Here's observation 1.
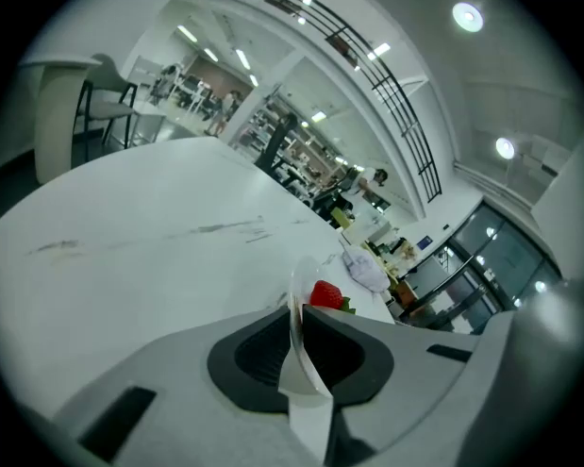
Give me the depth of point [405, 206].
438.0 cm.
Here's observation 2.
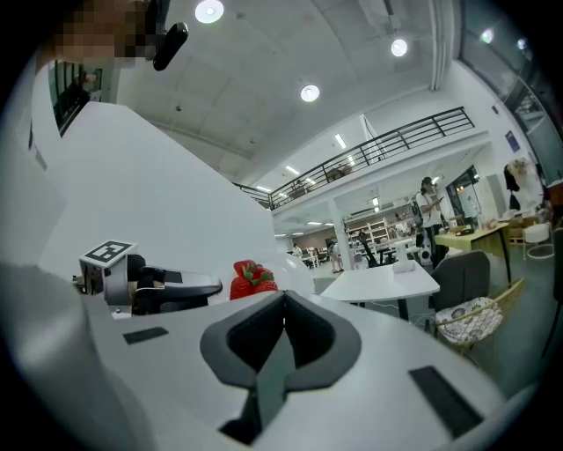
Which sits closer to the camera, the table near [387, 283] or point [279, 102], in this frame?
The table near [387, 283].
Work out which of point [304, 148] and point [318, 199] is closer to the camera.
Point [318, 199].
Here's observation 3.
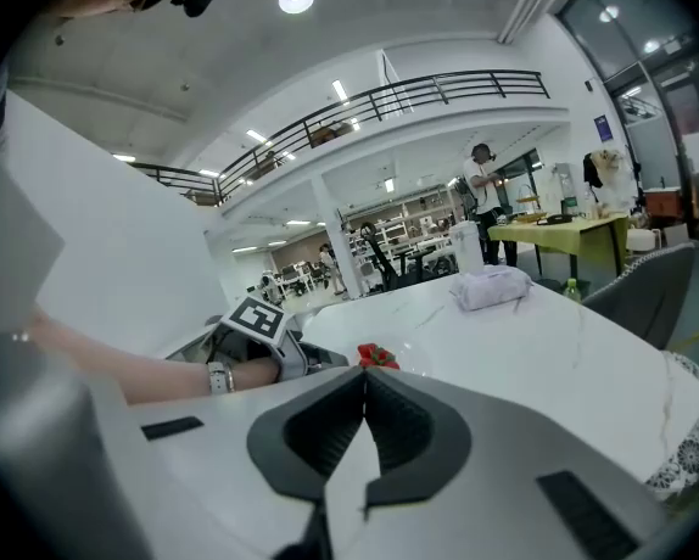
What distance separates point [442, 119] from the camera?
238.8 cm.
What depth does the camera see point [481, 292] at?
36.6 cm.
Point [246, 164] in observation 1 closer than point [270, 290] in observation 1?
No.
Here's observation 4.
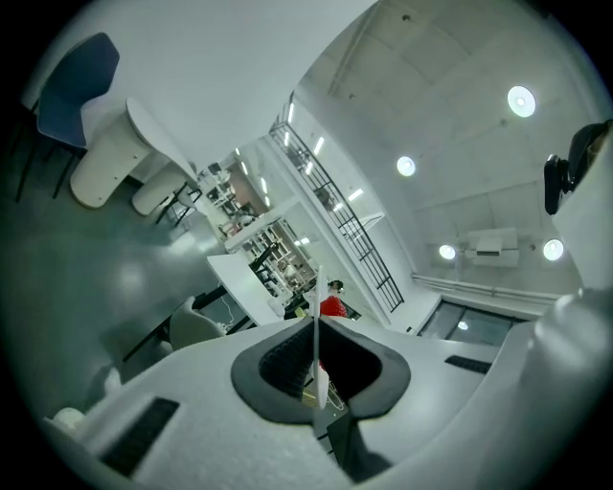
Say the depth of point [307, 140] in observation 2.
479.4 cm.
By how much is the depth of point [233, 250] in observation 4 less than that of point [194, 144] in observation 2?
98.7 cm.
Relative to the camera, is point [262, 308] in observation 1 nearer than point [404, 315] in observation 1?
Yes.
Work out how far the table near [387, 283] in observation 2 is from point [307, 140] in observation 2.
559.0 cm.
